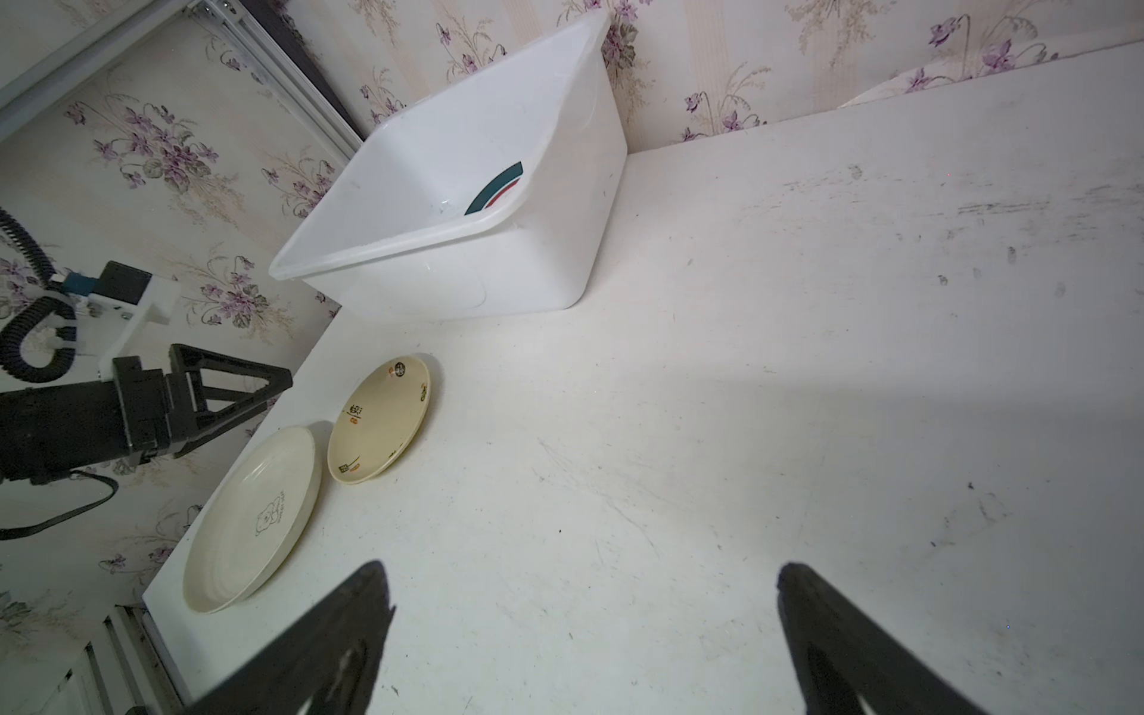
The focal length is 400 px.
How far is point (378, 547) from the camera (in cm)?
38.0
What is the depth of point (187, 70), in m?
0.591
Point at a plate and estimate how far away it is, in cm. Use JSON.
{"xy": [252, 522], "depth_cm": 49.2}
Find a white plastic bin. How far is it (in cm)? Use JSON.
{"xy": [514, 145], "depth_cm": 60.9}
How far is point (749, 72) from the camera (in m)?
0.457
